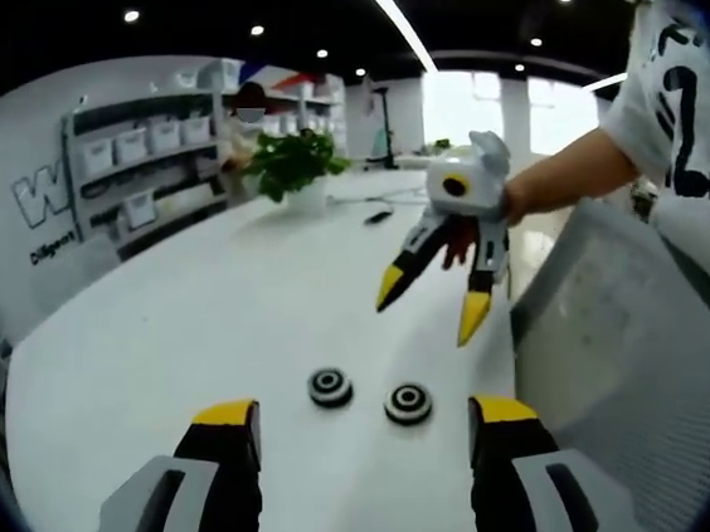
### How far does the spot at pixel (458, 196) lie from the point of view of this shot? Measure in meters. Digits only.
0.237

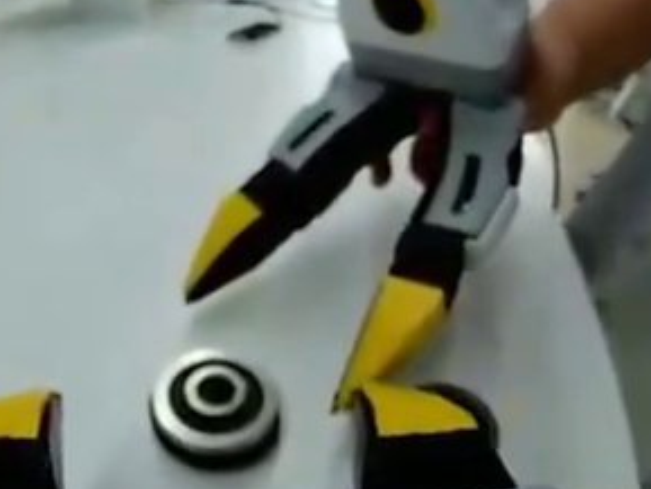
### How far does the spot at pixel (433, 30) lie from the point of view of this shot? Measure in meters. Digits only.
0.165

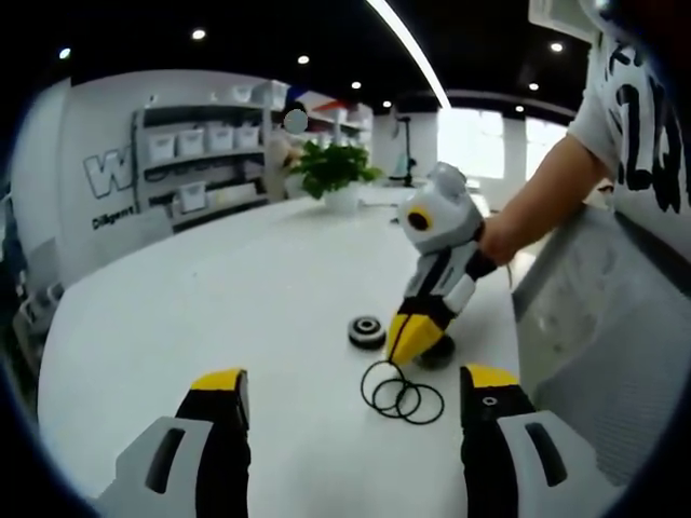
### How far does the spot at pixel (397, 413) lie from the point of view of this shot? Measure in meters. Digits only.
0.162

